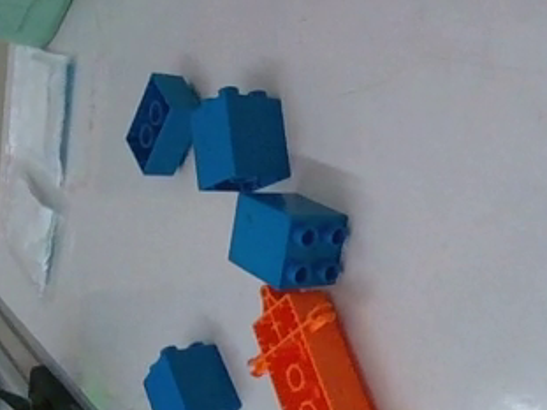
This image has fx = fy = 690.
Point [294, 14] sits 0.324 meters from the camera.
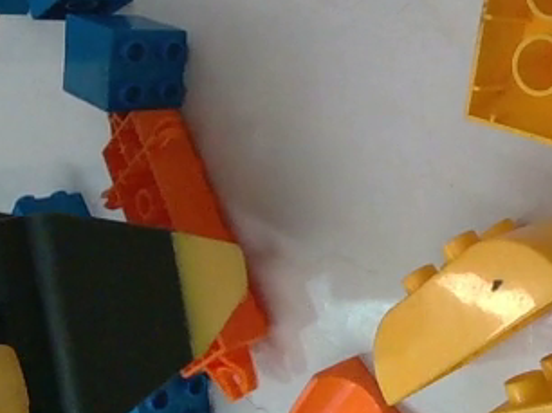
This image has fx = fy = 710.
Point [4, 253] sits 0.182 meters from the camera.
